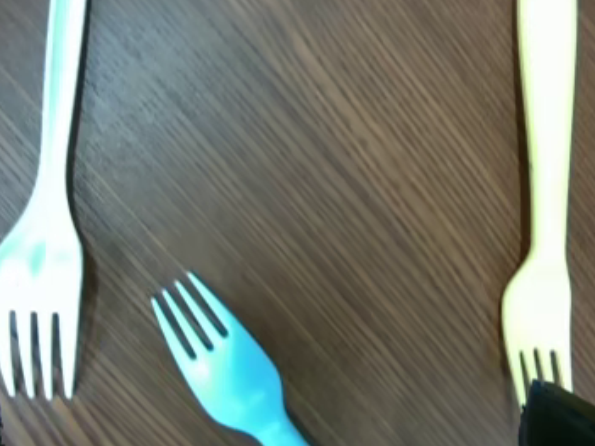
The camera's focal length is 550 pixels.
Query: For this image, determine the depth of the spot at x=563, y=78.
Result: It's about 0.201m away.
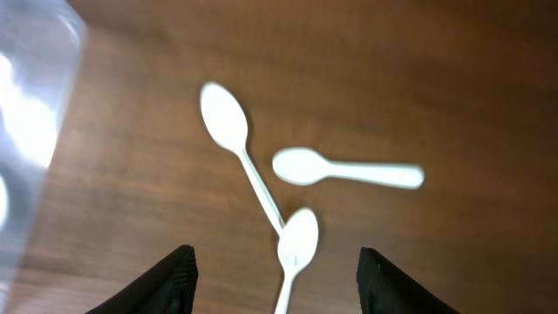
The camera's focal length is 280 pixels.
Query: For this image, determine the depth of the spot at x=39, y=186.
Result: It's about 0.258m away.
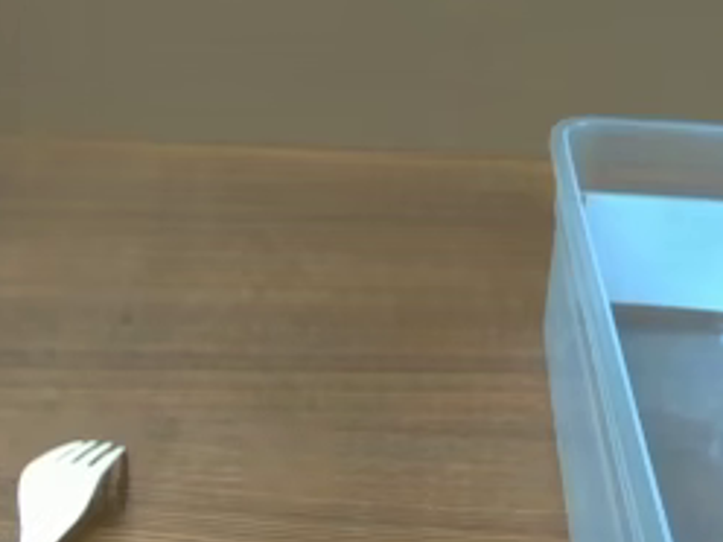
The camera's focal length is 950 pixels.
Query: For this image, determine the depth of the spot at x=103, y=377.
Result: It's about 0.402m away.
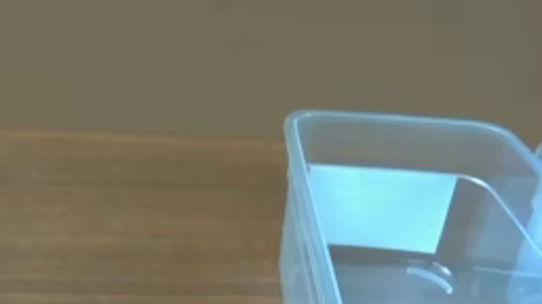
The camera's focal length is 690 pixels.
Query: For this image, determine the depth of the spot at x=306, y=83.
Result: It's about 0.611m away.
